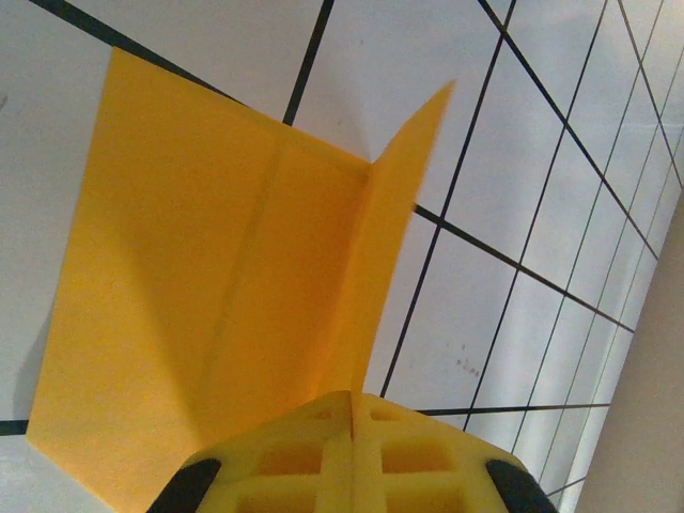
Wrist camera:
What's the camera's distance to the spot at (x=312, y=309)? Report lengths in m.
Its depth is about 0.164 metres.

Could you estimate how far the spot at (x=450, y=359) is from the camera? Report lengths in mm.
It's 245 millimetres away.

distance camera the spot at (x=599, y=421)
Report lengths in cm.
53.1 centimetres from the camera.

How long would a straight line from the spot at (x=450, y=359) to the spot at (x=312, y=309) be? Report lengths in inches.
Around 4.6 inches.

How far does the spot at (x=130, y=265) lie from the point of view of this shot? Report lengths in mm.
Depth: 116 millimetres.

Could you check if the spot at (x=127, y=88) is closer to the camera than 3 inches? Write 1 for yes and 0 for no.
0

